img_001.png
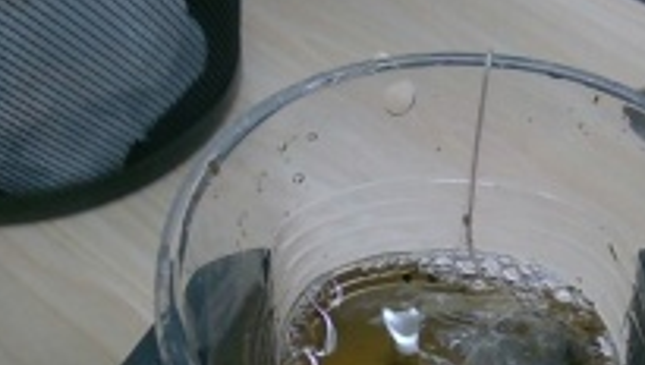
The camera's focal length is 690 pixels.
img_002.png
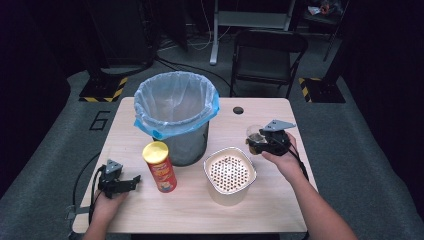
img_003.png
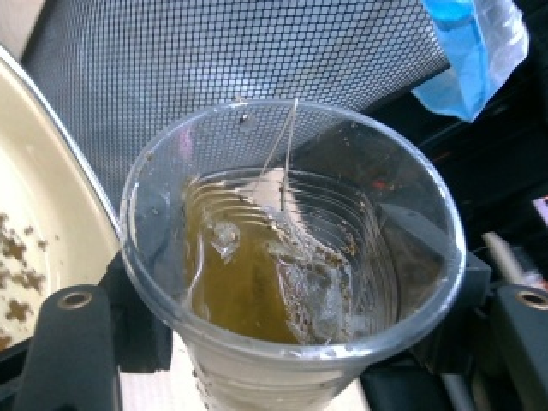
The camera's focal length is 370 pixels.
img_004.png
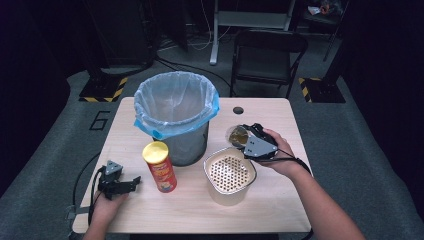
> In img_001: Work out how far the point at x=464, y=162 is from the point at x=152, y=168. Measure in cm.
About 19.6 centimeters
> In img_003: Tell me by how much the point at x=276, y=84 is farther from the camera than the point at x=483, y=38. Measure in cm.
About 4.0 centimeters
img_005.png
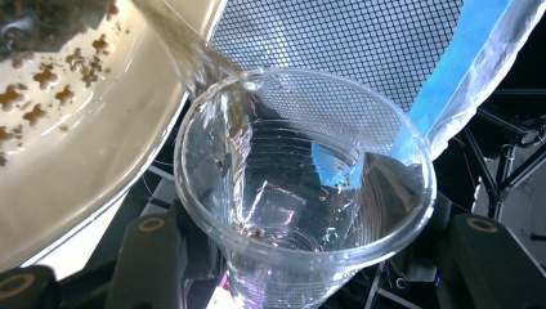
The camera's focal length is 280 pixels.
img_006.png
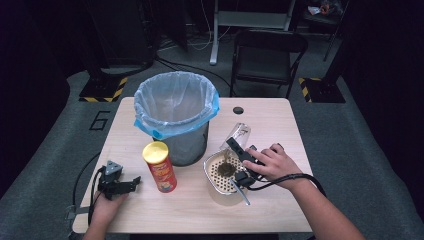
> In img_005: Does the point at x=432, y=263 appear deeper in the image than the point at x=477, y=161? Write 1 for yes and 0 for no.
0
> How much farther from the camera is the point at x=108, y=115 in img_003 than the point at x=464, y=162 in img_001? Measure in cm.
10.4 centimeters
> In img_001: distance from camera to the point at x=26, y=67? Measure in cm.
About 24.2 centimeters
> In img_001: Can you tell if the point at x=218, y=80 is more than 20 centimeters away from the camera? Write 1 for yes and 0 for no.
1
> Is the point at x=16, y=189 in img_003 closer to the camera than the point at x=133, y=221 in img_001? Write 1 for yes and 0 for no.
1
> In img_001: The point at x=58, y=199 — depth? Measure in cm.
About 27.7 centimeters
